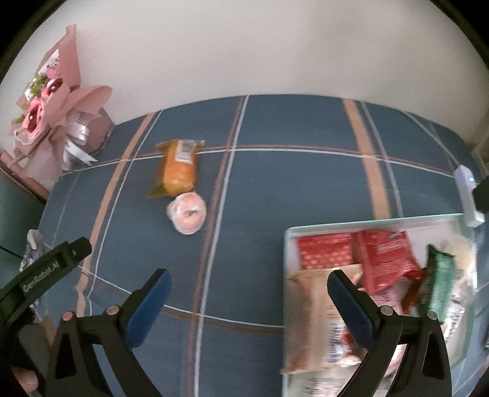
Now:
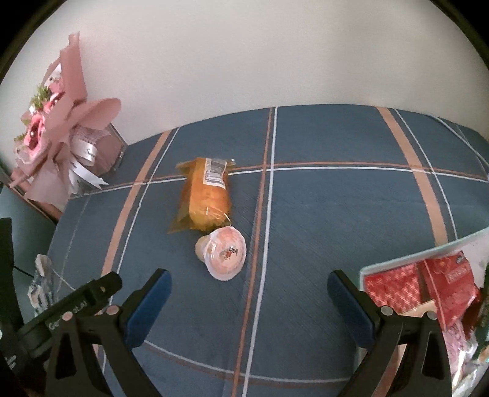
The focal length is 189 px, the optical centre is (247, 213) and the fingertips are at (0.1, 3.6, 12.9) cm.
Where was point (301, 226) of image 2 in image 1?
[251, 195]
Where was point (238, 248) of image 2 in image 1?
[199, 210]
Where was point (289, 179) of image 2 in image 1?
[247, 158]
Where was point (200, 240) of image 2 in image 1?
[170, 203]
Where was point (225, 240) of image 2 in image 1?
[188, 203]
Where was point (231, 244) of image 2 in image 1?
[192, 206]
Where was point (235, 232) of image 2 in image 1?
[196, 197]
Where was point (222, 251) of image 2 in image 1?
[185, 211]
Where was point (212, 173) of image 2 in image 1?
[183, 152]
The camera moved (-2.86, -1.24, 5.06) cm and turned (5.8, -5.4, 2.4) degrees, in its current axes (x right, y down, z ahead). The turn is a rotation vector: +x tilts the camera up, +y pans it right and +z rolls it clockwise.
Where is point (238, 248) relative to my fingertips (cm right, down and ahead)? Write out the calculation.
Same point in image 1: (199, 210)
Lens distortion: too large to triangulate
Depth by eye ~ 18.1 cm
Right of the camera = (x - centre x) * depth / focal length = (238 - 247) * 18.1 / 189 = -0.9 cm
Down from the camera = (y - centre y) * depth / focal length = (248 - 213) * 18.1 / 189 = 3.4 cm
From the fingertips = (right, down, depth) - fingertips = (-0.9, 3.4, 18.1) - (0.1, 3.6, 12.9) = (-1.0, -0.2, 5.2) cm
Between the fingers? no
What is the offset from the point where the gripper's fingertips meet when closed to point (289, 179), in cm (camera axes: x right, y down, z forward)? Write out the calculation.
Same point in image 1: (247, 158)
Lens distortion: too large to triangulate
Depth by eye ~ 22.1 cm
Right of the camera ~ 5.1 cm
Down from the camera ~ -4.1 cm
From the fingertips = (right, down, depth) - fingertips = (5.1, -4.1, 22.1) - (0.1, 3.6, 12.9) = (5.0, -7.7, 9.2) cm
Between the fingers? no
